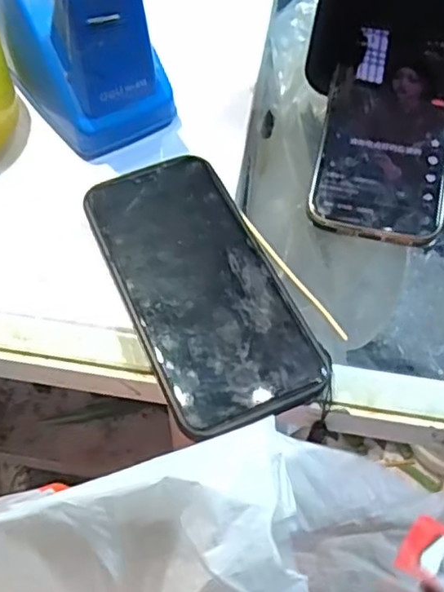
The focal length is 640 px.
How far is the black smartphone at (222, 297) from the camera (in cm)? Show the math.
Edge pixels: (155, 163), (265, 416)
Actual span across the view: about 14.2 cm
Apparent span = sqrt((265 - 155)^2 + (416 - 163)^2) = 276 px
Depth = focal length * actual span / apparent span = 640 * 14.2 / 276 = 32.9 cm
